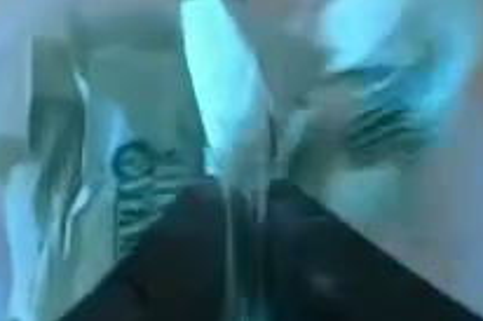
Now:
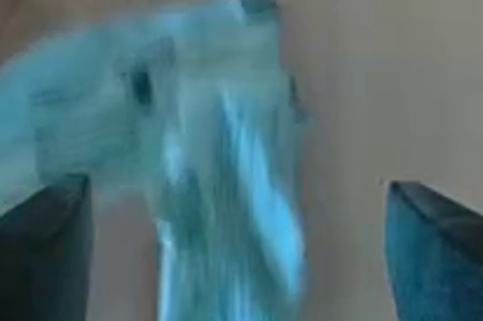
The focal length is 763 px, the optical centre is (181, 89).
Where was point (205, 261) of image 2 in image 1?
out of view
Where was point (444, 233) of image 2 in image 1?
on the gripper
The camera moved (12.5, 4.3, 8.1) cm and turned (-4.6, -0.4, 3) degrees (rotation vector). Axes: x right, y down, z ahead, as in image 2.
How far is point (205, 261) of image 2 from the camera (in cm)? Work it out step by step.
In image 1: out of view, so can't triangulate
Estimated depth ~ 13.6 cm
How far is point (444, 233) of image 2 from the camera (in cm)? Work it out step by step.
In image 1: it moves with the camera, so can't triangulate
Estimated depth ~ 8.9 cm
